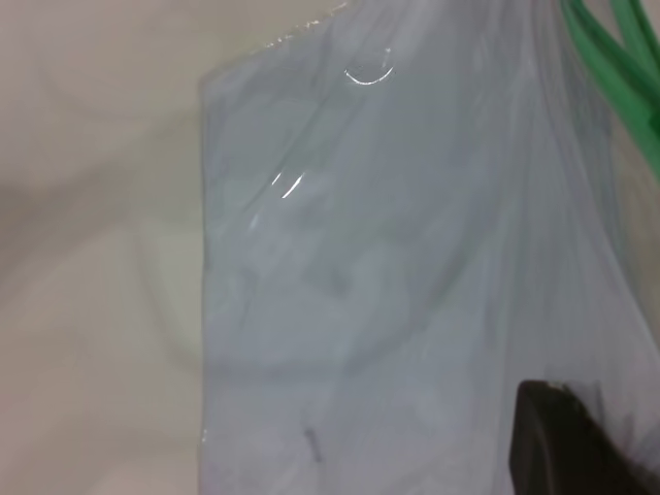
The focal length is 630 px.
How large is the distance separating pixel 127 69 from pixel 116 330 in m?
0.20

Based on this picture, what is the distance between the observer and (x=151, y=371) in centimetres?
30.1

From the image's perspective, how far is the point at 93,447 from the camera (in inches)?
11.57

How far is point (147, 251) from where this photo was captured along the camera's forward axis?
342mm

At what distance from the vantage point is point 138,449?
283mm

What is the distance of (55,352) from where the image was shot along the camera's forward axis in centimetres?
33.5

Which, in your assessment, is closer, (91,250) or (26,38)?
(91,250)

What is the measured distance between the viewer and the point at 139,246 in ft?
1.14

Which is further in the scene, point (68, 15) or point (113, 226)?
point (68, 15)

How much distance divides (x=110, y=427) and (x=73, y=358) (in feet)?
0.17

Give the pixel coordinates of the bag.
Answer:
(362,258)

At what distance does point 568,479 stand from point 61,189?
14.93 inches

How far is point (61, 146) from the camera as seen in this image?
0.42 metres

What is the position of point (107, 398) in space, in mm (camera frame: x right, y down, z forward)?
(-104, 70, 304)

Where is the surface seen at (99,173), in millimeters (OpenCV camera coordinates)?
(-139, -49, 391)

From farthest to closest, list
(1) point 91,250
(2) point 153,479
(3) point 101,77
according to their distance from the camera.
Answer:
(3) point 101,77, (1) point 91,250, (2) point 153,479

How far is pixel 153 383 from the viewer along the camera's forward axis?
0.974ft

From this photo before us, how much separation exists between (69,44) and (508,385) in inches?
16.93
